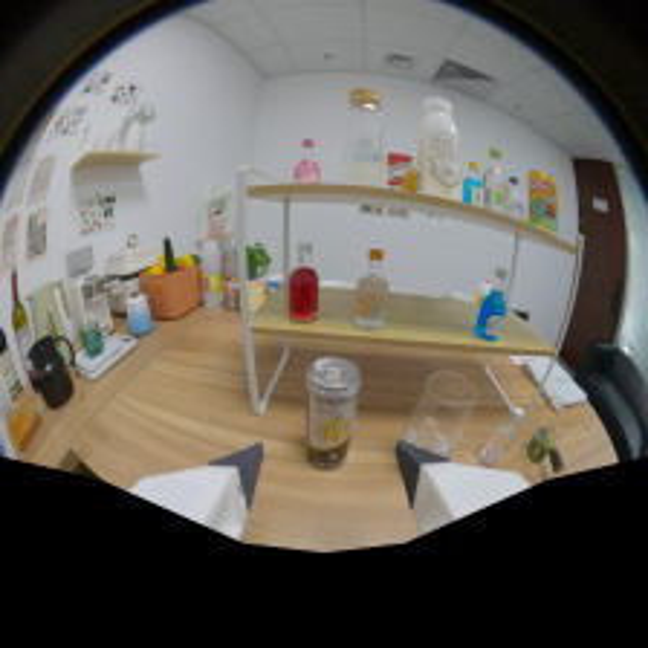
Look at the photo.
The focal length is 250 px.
the cylindrical can grip opening (m): 0.048
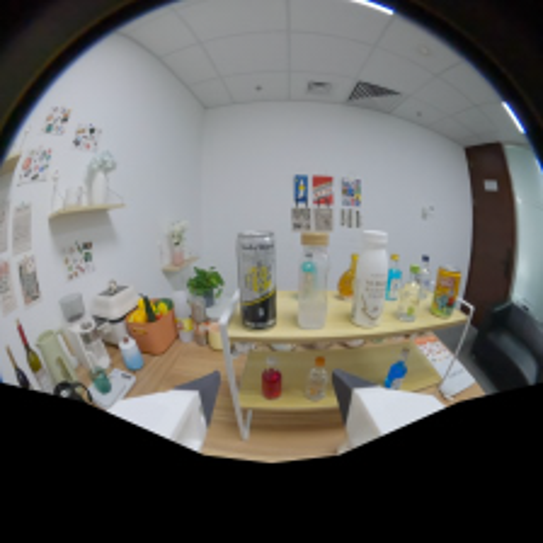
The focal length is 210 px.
the black can grip opening (m): 0.051
